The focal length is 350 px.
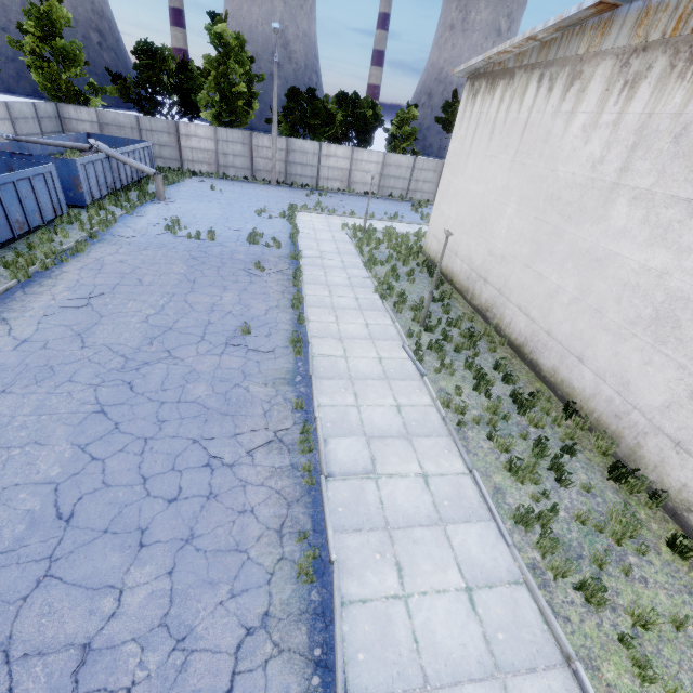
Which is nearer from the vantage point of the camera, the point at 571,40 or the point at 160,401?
the point at 160,401

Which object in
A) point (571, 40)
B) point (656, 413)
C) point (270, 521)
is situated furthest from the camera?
point (571, 40)

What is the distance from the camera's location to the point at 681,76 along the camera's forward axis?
695cm

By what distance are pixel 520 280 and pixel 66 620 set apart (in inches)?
507

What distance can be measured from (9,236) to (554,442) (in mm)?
19226

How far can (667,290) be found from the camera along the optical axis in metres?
7.07

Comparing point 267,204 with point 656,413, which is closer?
point 656,413

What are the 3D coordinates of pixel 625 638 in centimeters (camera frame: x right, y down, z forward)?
(404, 423, 502)

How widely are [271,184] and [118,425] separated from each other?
2818 centimetres

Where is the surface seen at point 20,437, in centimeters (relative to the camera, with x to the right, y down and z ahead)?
(-600, 168, 637)

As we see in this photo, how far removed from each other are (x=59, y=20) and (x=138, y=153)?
39.8 feet

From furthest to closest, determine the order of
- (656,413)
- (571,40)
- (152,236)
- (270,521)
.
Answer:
(152,236) → (571,40) → (656,413) → (270,521)

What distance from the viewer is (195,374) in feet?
27.9

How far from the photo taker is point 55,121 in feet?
85.9

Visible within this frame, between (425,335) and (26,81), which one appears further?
(26,81)

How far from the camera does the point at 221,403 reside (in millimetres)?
7797

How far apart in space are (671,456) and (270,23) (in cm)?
10823

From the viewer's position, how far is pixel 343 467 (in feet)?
22.3

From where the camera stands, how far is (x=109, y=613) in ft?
14.6

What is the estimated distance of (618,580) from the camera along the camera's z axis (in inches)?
225

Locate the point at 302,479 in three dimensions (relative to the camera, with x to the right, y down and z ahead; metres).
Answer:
(-0.80, 2.42, 6.32)

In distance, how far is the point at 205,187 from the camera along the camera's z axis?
25906mm

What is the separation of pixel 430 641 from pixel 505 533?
2.21 metres
